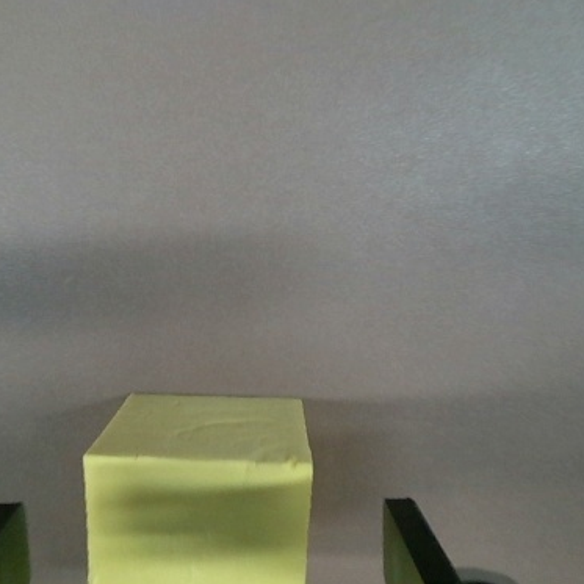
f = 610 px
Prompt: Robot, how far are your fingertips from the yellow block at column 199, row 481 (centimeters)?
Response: roughly 0.7 cm

